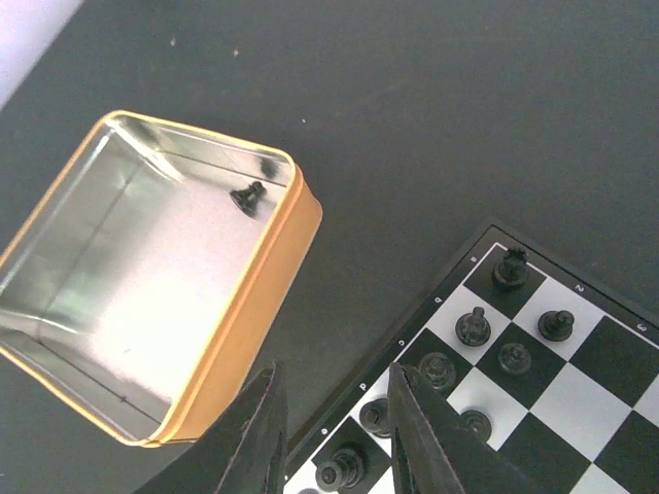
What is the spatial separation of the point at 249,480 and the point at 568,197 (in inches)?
9.91

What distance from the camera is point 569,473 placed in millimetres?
181

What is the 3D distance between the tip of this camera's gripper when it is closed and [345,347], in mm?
153

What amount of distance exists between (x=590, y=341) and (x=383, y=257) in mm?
121

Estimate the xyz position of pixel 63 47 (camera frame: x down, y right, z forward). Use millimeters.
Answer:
(-238, -311, 473)

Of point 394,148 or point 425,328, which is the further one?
point 394,148

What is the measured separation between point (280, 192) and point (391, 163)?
0.084 metres

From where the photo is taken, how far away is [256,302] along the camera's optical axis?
239 millimetres

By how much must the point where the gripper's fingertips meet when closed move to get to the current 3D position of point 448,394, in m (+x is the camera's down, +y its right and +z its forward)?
(0.042, 0.060, 0.111)

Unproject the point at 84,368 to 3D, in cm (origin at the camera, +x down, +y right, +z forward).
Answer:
(8.7, -17.4, 28.8)

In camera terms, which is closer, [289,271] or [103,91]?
[289,271]

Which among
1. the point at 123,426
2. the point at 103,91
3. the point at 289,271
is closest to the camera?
the point at 123,426

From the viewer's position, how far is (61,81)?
1.459 feet

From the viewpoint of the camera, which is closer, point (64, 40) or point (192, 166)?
point (192, 166)

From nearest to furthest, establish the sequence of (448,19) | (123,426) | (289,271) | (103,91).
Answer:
(123,426)
(289,271)
(448,19)
(103,91)

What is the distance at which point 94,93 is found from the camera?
42.0cm

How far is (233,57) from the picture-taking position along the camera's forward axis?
0.382 m

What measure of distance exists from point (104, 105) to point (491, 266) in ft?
1.306

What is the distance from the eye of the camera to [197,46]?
40.3 centimetres

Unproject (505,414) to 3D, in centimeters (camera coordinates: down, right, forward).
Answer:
(8.1, 8.8, 19.6)

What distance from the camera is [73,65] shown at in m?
0.451

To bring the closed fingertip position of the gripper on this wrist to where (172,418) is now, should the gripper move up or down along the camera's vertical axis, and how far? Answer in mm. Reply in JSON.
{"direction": "down", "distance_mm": 53}

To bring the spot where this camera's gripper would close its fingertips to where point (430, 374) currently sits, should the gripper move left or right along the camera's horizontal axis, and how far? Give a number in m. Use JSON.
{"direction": "right", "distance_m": 0.050}

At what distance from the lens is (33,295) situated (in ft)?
0.984

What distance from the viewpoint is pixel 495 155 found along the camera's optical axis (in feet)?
0.883

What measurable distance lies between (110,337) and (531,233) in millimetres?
296

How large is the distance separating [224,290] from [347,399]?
0.383 feet
